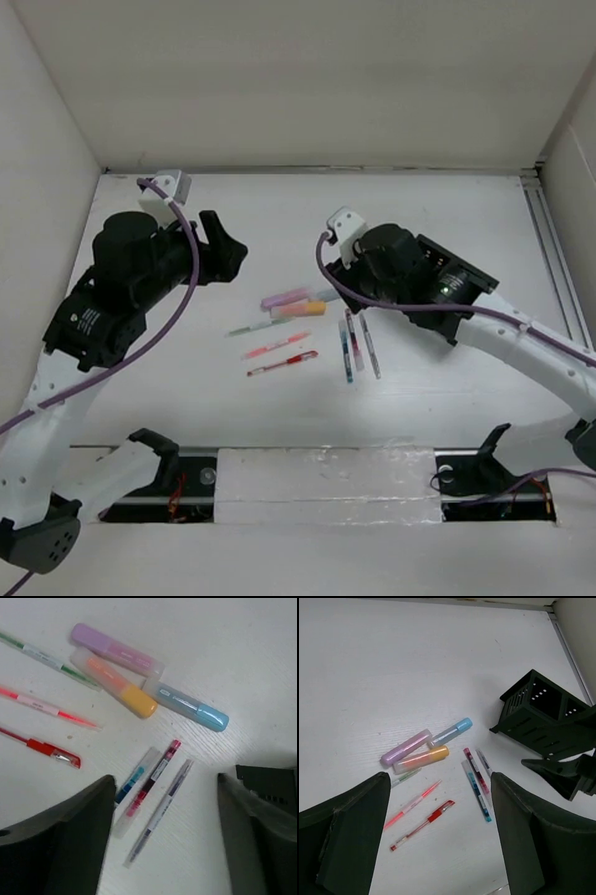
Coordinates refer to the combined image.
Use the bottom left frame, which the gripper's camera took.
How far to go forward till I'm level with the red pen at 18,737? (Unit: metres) 0.131
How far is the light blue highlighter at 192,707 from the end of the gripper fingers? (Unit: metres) 0.216
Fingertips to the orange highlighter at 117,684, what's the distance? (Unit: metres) 0.217
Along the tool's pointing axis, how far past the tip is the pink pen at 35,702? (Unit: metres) 0.162
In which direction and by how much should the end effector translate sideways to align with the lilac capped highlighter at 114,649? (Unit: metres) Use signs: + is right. -0.067
